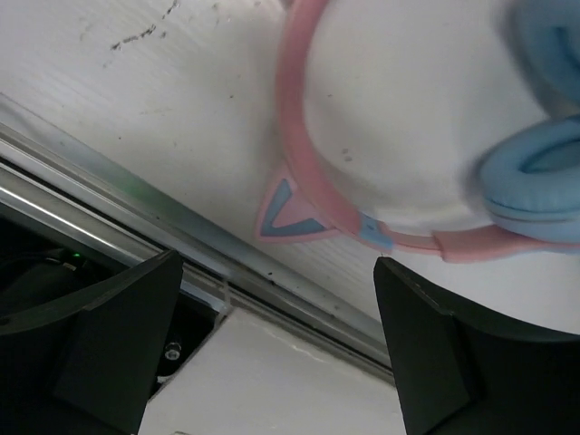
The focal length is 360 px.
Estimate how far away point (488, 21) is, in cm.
18.5
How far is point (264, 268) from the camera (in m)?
0.261
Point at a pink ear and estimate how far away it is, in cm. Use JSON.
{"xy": [288, 219], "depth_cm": 19.7}
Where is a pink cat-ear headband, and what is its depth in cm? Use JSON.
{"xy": [530, 183], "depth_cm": 17.5}
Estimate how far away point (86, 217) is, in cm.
22.3
